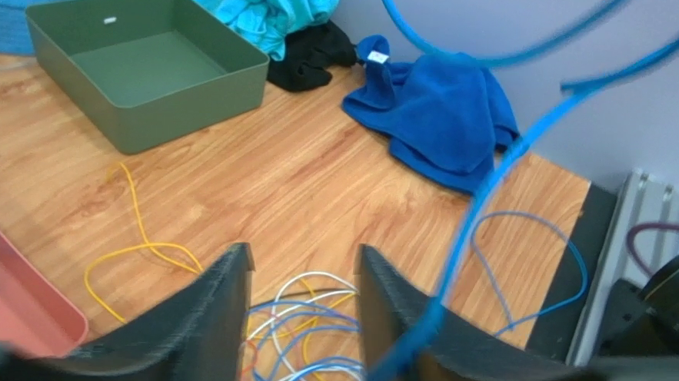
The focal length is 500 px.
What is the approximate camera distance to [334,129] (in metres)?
0.575

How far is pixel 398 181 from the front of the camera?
53.4 centimetres

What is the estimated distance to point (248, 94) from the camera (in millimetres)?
542

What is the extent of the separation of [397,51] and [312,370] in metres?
0.486

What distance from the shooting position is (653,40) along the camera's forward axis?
0.550 meters

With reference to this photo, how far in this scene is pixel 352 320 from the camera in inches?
15.34

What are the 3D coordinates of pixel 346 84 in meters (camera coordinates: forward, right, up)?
(0.649, 0.008, 0.136)

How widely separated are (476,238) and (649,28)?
0.294m

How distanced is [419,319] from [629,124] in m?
0.627

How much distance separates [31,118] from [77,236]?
0.555 feet

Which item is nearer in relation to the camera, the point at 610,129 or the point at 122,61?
the point at 122,61

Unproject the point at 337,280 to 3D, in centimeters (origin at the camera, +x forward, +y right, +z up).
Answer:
(42.3, -0.2, -7.7)

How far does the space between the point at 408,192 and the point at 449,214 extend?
0.047m

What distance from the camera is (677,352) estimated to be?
1.177 feet

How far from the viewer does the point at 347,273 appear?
43.1cm

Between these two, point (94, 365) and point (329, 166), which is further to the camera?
point (329, 166)

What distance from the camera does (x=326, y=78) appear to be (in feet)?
2.078

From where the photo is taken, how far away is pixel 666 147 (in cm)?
61.5

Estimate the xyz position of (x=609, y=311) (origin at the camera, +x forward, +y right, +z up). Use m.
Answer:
(0.458, 0.239, -0.108)

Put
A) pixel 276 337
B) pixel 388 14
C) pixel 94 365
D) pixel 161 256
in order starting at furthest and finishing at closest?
pixel 388 14 > pixel 161 256 > pixel 276 337 > pixel 94 365

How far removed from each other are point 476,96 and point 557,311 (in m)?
0.248

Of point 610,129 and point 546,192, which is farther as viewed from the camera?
point 610,129

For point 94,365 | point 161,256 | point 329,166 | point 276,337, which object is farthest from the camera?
point 329,166
